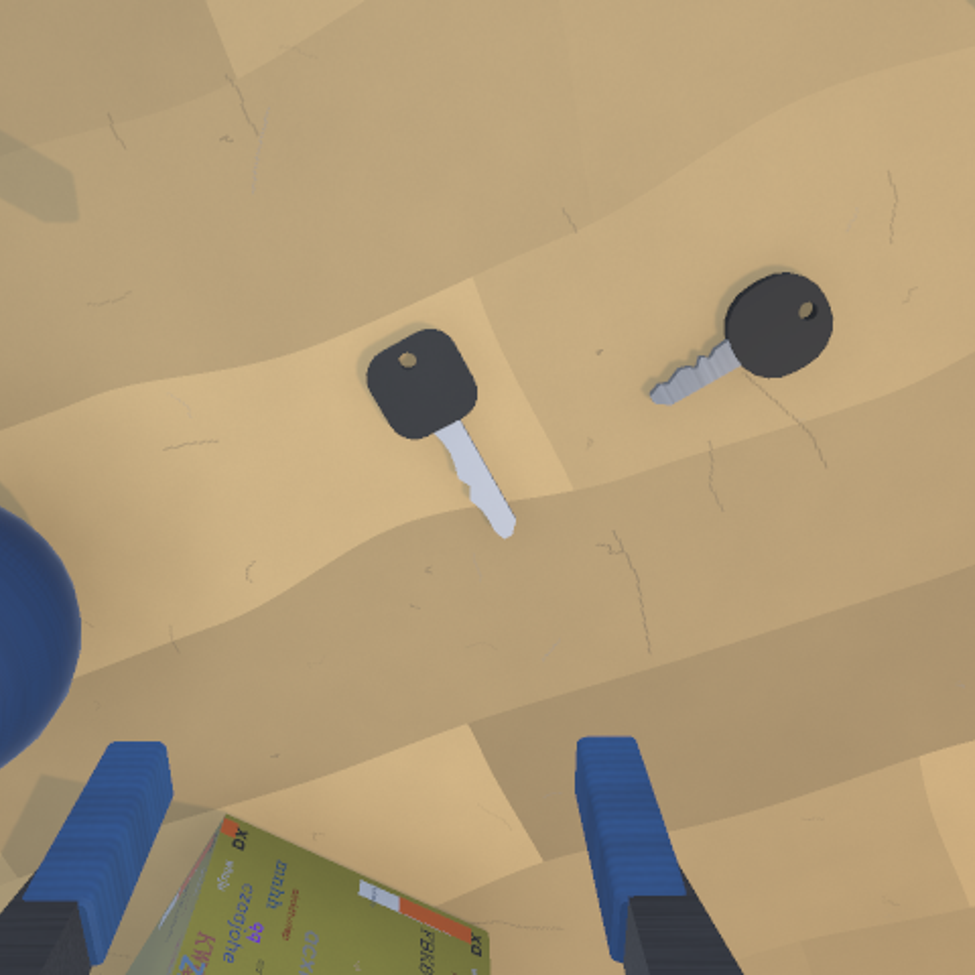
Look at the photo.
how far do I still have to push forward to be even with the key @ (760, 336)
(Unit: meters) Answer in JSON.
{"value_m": 0.106}

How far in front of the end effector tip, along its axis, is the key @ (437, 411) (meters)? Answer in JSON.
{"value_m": 0.107}

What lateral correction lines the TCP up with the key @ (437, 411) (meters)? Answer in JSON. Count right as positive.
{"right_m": 0.007}

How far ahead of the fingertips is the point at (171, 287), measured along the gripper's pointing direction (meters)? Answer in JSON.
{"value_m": 0.110}

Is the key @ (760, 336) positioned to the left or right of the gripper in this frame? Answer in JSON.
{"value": "right"}

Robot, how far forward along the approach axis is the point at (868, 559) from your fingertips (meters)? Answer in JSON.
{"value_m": 0.109}

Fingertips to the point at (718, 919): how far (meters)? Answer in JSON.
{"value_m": 0.204}

